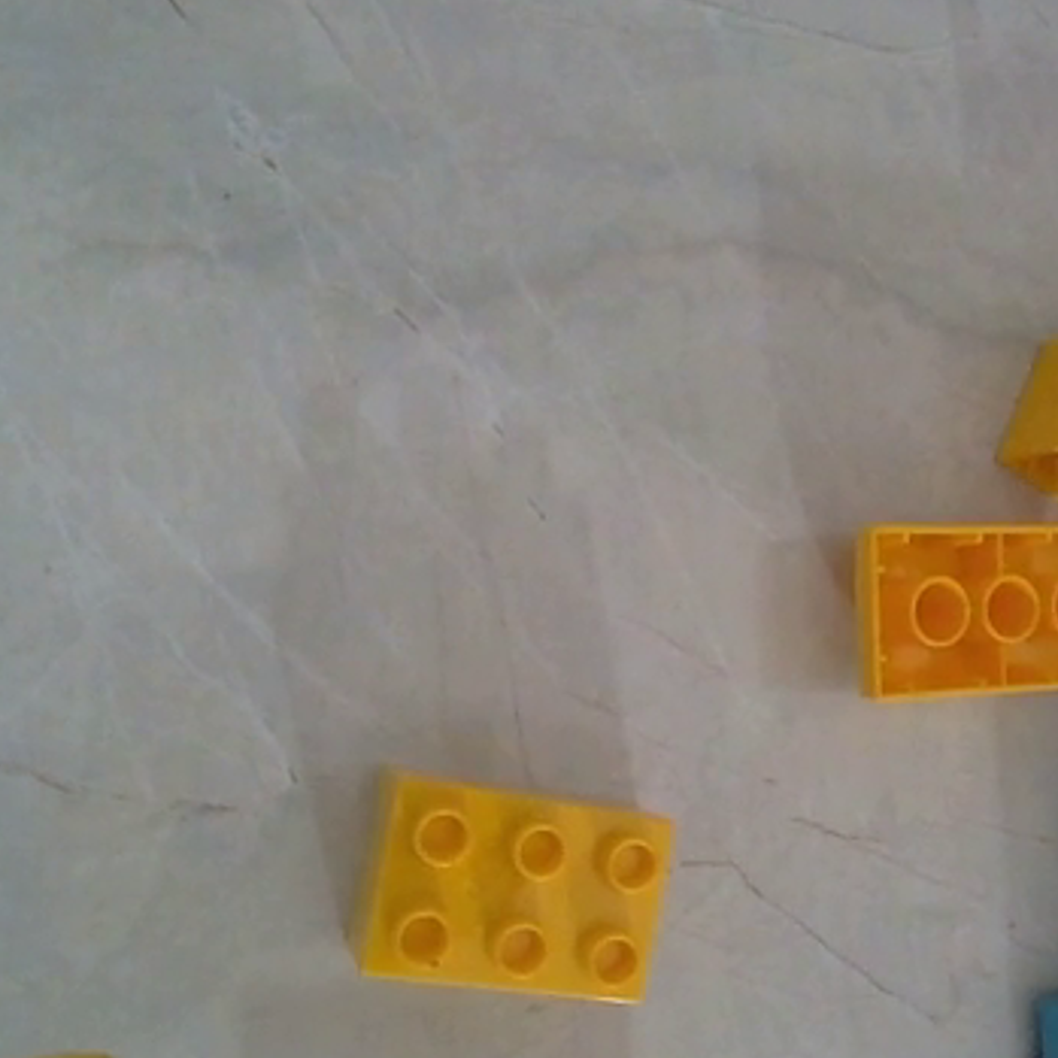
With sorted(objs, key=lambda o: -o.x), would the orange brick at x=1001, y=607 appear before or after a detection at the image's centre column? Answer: before
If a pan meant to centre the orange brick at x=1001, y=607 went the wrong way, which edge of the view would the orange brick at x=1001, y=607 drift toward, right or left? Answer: right
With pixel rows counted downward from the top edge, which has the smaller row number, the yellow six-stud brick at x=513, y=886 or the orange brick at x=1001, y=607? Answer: the orange brick
